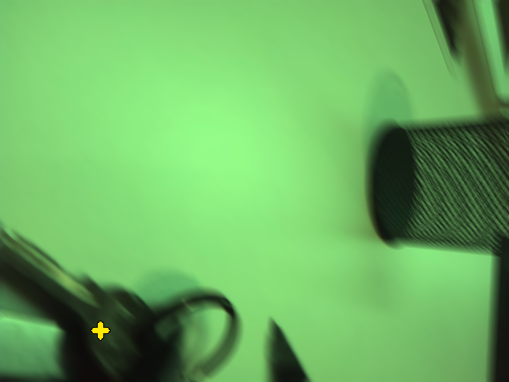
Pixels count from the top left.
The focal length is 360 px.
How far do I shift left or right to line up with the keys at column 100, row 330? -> 1.3 inches left.
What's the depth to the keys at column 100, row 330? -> Approximately 3.7 inches.
